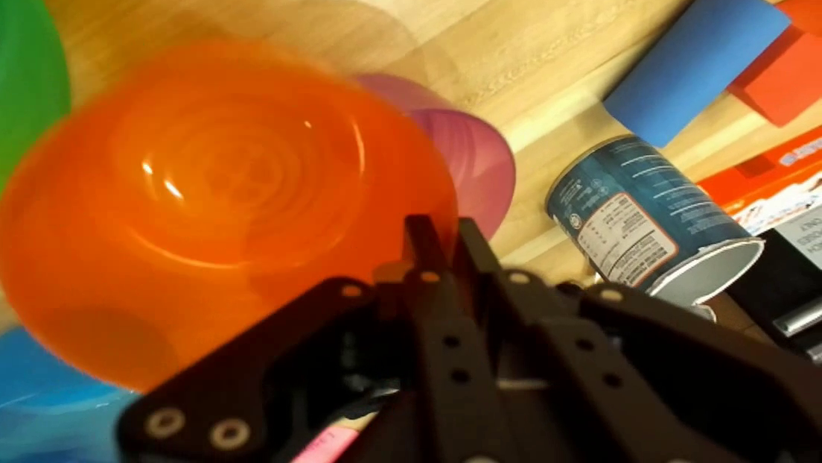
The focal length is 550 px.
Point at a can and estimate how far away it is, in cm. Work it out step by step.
Location: (664, 245)
Edges: (571, 164), (720, 291)
Span in pixels = √((720 - 571)² + (291 - 164)²) = 196 px
True span ≈ 11.0 cm
Distance = focal length · true span / span in pixels = 550 · 11.0 / 196 = 30.9 cm
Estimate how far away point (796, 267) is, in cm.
209.4
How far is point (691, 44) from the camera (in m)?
0.26
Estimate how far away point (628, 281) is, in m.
0.30
